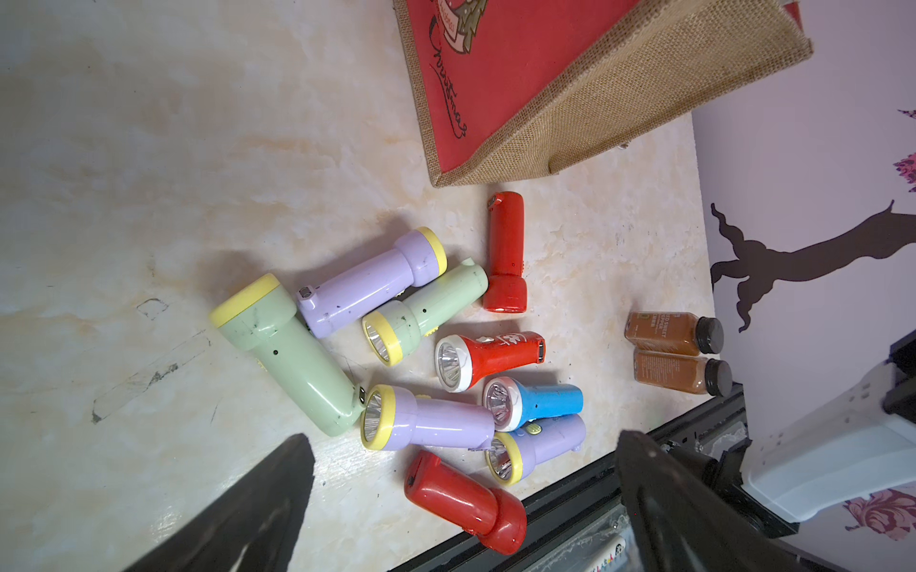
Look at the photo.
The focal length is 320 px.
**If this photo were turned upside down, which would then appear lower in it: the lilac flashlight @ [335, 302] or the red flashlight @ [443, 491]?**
The lilac flashlight.

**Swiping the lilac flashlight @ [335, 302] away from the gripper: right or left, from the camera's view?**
Left.

